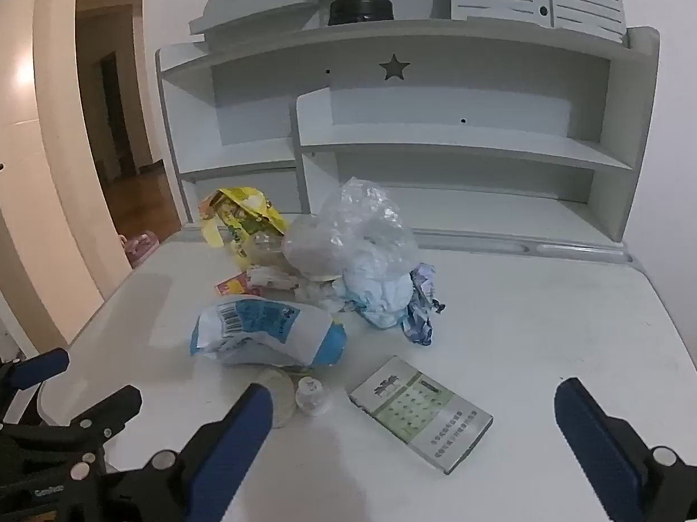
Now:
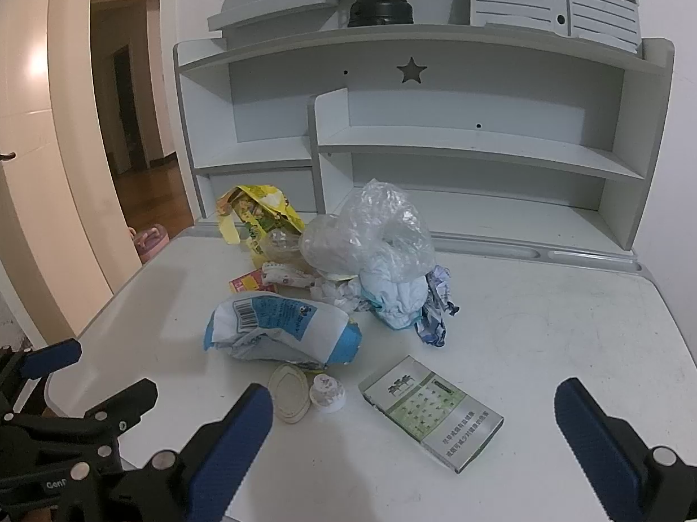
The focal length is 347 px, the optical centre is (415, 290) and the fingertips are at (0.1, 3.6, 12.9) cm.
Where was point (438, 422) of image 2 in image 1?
[426, 423]
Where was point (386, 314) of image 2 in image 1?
[371, 313]
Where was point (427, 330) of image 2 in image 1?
[413, 328]
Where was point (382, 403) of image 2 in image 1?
[368, 405]
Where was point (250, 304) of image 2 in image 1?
[233, 308]
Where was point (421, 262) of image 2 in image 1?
[404, 260]
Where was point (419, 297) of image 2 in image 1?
[404, 296]
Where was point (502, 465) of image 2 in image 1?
[492, 466]
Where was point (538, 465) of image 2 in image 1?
[529, 465]
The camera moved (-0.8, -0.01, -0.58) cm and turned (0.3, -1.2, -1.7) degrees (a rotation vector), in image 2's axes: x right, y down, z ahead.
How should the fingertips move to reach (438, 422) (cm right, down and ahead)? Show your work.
In image 1: (426, 423)
Lens distortion: small
Corrected for the turn = (426, 423) rotated by (-0.3, 1.2, 1.7) degrees = (429, 426)
Shift in x = 429 - 438 = -9 px, too small to triangulate
Estimated depth ≈ 25.4 cm
Right of the camera ≈ 1.8 cm
Down from the camera ≈ 10.3 cm
From the fingertips = (right, down, depth) - fingertips = (1.8, 10.3, 25.4) - (0.1, 3.6, 12.9) = (1.7, 6.7, 12.5) cm
Would closing now pinch that exact spot? no
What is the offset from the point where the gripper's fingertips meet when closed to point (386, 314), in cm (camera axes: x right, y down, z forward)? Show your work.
In image 1: (371, 313)
Lens distortion: small
Corrected for the turn = (371, 313) rotated by (-0.3, 1.2, 1.7) degrees = (378, 314)
Shift in x = 378 - 386 = -8 px, too small to triangulate
Estimated depth ≈ 34.0 cm
Right of the camera = (x - centre x) * depth / focal length = (386 - 415) * 34.0 / 347 = -2.8 cm
Down from the camera = (y - centre y) * depth / focal length = (314 - 290) * 34.0 / 347 = 2.4 cm
From the fingertips = (right, down, depth) - fingertips = (-2.8, 2.4, 34.0) - (0.1, 3.6, 12.9) = (-2.9, -1.2, 21.1) cm
Would closing now pinch that exact spot? no
